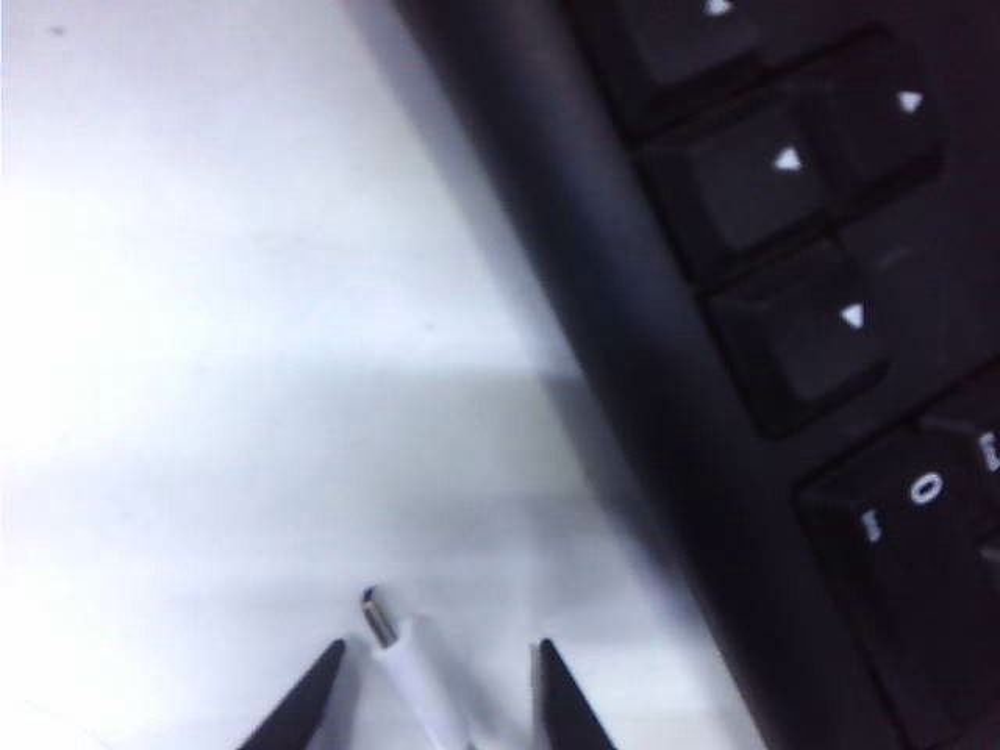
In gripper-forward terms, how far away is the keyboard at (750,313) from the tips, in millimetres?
14mm
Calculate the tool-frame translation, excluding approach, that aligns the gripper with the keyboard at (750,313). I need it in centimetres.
3.7cm to the right and 4.4cm up
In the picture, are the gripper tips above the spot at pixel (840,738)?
yes
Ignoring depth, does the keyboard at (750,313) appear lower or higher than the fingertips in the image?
higher
